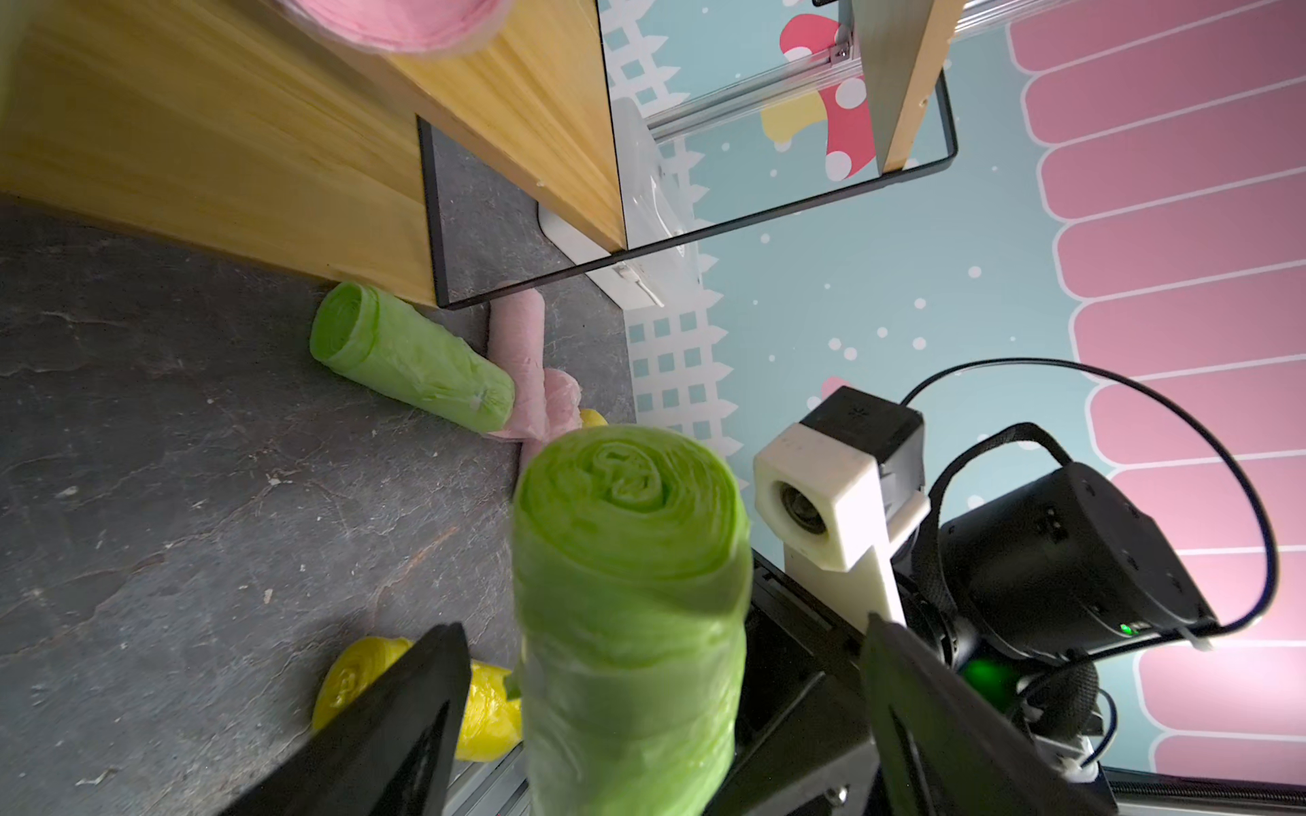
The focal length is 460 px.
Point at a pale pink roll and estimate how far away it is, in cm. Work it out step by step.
Pixel: (519, 310)
Edge pixels: (514, 294), (519, 439)
Apparent size = sqrt((519 - 514)^2 + (439 - 294)^2) = 145 px
Real size: about 12.6 cm
Distance = focal length * real size / apparent size = 460 * 12.6 / 145 = 40.0 cm
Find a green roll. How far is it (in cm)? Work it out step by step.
Pixel: (374, 341)
Edge pixels: (396, 398), (433, 322)
Apparent size = sqrt((433 - 396)^2 + (398 - 322)^2) = 85 px
Real size: about 5.2 cm
Distance = focal length * real size / apparent size = 460 * 5.2 / 85 = 28.1 cm
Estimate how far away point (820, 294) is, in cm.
72.0
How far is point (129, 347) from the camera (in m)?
0.20
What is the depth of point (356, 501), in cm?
28.2
